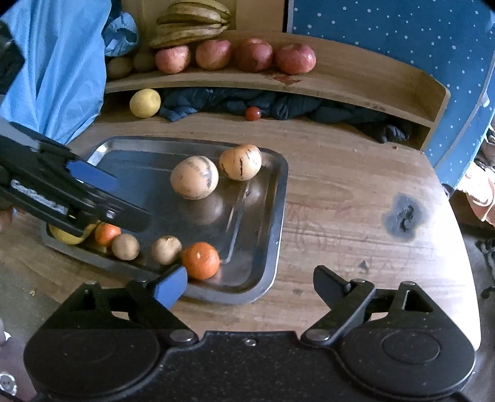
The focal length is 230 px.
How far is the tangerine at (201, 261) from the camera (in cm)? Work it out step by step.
Actual size ≈ 3.4 cm
Edge pixels: (192, 244), (210, 277)
Size in the image = √((210 - 192)² + (277 - 244)²) = 38 px
Depth = focal length · actual size / size in the image = 230 · 3.4 / 38 = 20.6 cm
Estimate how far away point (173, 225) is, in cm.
24.7
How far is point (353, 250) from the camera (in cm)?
22.9
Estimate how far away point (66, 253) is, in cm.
20.1
